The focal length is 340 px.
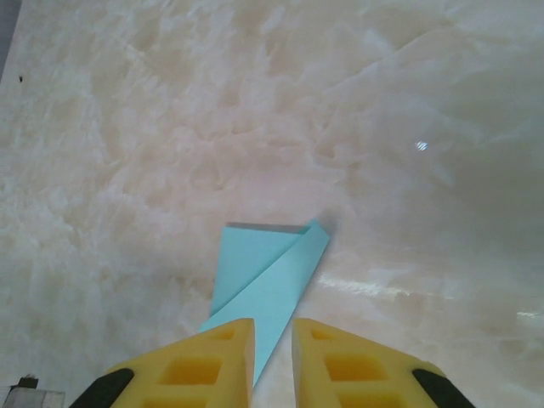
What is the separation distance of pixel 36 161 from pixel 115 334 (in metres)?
0.256

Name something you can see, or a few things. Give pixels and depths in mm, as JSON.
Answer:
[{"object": "paper", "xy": [273, 273], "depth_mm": 214}]

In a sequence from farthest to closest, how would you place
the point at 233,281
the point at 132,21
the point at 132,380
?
1. the point at 132,21
2. the point at 233,281
3. the point at 132,380

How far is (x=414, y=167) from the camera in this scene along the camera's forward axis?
18.5 cm

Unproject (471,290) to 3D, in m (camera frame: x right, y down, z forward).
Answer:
(0.097, 0.040, 0.161)

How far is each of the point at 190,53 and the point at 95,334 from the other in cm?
26.1

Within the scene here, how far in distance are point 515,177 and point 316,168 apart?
0.105m

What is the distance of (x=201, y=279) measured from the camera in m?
0.243

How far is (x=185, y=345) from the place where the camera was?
7.4 centimetres

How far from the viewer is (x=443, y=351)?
6.37 inches

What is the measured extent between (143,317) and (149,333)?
14mm

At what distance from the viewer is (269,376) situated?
204 millimetres

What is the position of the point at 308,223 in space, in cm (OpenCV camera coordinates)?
(2.2, 1.0, 20.9)

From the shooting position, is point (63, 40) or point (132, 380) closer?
point (132, 380)

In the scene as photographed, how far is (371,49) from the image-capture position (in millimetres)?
211

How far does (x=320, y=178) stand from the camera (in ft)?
0.693

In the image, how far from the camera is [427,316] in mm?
168

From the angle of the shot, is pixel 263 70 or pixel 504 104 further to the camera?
pixel 263 70
